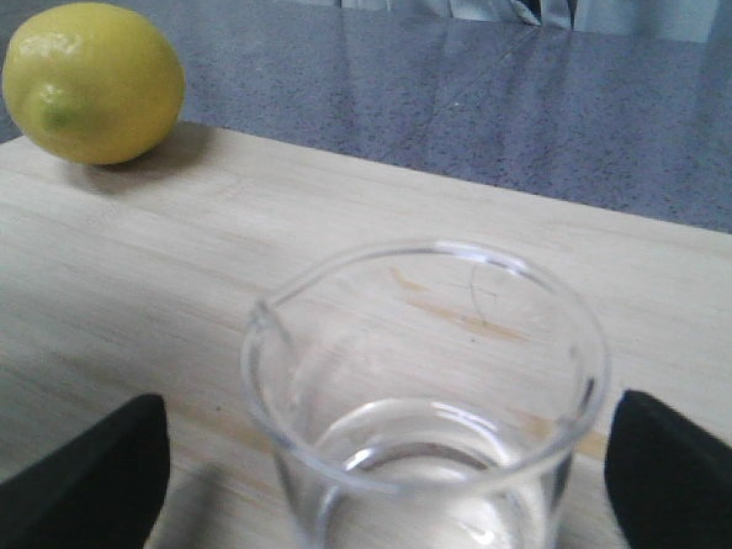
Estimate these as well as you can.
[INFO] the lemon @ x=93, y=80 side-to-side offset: 11.5 cm to the left
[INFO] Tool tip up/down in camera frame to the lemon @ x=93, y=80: up
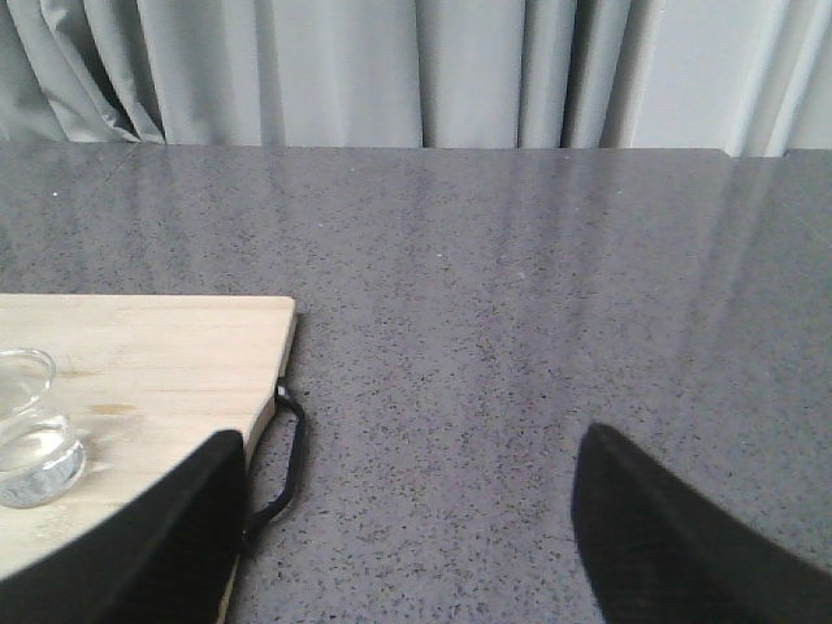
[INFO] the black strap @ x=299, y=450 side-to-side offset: 6.4 cm to the left
